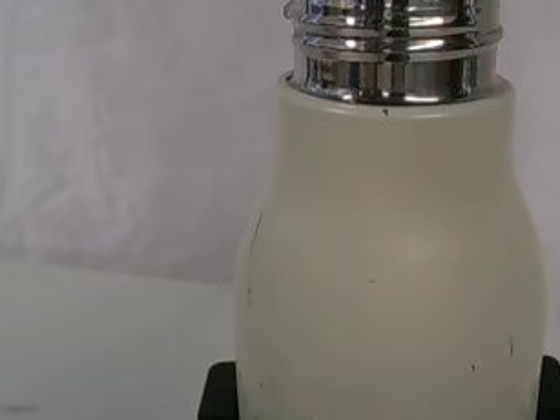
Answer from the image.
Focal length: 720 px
Does the gap between the lens and pixel (551, 152) exceed 0.94 meters? True or false? false
Quick one: pixel (123, 174) or pixel (467, 260), which is farther out from the camera? pixel (123, 174)
Estimate depth: pixel (440, 190). 0.13 meters
I want to know how far pixel (155, 31) is from the camera. 0.55 meters
How much deeper does pixel (150, 192) sit in the image than pixel (124, 389)? 0.19 meters
